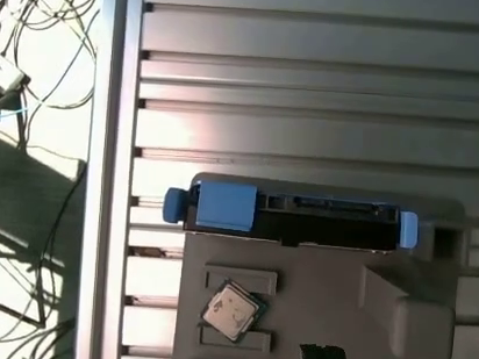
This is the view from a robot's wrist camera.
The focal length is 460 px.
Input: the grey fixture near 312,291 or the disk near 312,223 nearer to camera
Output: disk
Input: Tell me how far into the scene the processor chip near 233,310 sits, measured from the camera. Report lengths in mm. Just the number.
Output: 349
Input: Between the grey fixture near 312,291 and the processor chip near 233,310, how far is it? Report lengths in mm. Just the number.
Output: 63
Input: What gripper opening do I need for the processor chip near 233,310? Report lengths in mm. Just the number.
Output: 36
